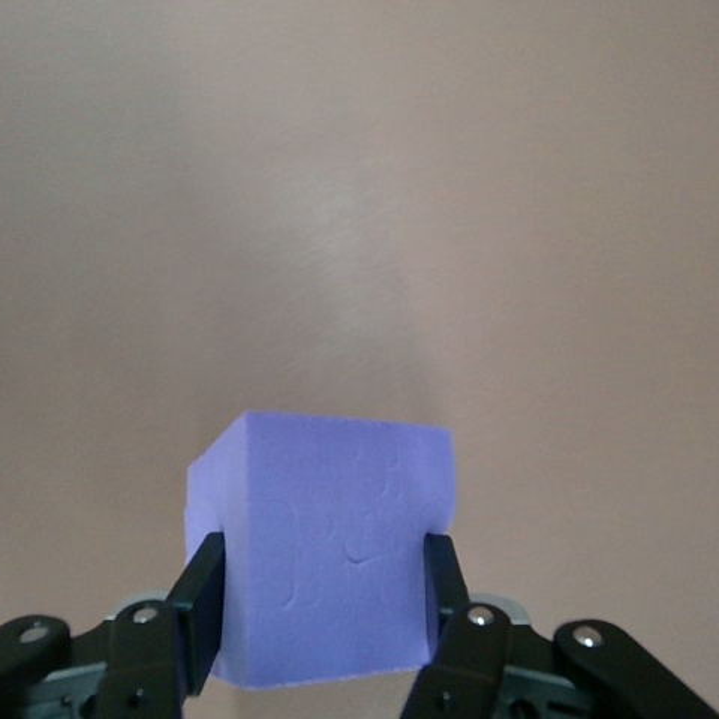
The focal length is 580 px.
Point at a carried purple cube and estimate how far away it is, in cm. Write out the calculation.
Pixel: (327, 551)
Endpoints: (312, 682), (323, 417)
Apparent span = √((323 - 312)² + (682 - 417)²) = 265 px
Actual span ≈ 6.0 cm
Depth = focal length · actual span / apparent span = 580 · 6.0 / 265 = 13.1 cm
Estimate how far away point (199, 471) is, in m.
0.172
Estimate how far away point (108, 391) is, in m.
0.248
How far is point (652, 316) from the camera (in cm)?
25.8
